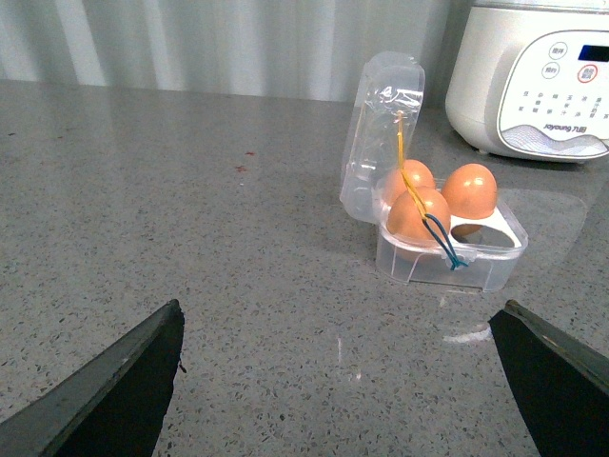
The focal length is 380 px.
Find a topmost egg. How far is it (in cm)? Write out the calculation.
Pixel: (470, 189)
Edges: (469, 164), (469, 218)
Apparent size = 218 − 164 = 54 px
Physical size ≈ 4.3 cm
Distance = focal length × physical size / apparent size = 380 × 4.3 / 54 = 30.3 cm
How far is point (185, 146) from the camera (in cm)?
47.4
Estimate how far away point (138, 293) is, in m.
0.244
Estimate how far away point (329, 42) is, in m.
0.672
